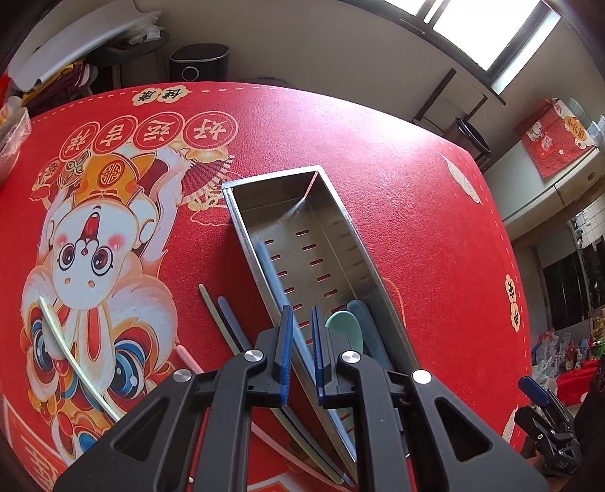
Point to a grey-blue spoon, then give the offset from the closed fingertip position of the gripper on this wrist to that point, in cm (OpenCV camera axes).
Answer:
[363,314], offset (5.5, 2.0, 6.2)

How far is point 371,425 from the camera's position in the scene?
0.05m

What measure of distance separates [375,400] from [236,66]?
118.4 centimetres

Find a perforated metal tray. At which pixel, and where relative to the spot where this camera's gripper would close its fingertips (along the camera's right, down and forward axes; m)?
[272, 176], offset (-0.024, -0.099, 0.062)

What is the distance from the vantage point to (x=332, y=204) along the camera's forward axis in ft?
0.68

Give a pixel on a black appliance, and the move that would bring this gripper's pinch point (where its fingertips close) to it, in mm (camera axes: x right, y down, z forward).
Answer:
[199,63], offset (-358, -701, 431)

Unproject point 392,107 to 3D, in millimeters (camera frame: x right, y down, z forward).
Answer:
(519, -813, 1057)

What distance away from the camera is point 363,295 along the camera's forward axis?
0.20 metres

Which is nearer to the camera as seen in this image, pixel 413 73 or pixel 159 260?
pixel 159 260

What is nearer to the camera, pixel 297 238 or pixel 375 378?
pixel 375 378

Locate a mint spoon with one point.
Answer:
(340, 326)

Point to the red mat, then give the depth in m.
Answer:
(416,227), 0.277 m

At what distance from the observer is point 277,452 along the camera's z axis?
140 millimetres

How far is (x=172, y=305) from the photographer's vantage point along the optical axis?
0.549 ft

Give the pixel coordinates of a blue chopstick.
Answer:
[270, 273]

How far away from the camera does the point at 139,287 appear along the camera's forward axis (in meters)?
0.16

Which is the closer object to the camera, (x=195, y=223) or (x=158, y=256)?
(x=158, y=256)

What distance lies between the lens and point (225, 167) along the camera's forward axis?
0.764 feet

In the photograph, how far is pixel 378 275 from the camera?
18.3cm

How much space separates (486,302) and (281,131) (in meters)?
0.40

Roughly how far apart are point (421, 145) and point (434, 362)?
0.38m

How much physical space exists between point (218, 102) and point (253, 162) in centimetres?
13.7

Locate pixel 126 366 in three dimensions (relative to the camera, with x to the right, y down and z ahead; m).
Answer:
(-0.143, 0.094, 0.134)
